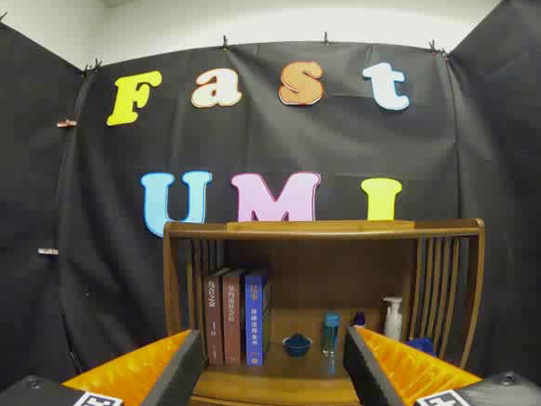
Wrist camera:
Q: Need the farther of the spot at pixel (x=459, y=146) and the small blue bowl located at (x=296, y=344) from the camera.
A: the spot at pixel (x=459, y=146)
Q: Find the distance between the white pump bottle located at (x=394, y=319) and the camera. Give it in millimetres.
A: 691 mm
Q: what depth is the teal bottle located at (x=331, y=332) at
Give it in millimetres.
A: 698 mm
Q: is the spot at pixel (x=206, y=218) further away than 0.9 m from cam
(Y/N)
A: Y
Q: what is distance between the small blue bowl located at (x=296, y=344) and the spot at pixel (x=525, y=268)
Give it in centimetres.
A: 85.8 cm
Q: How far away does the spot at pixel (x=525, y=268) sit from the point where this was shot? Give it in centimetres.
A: 78.0 cm
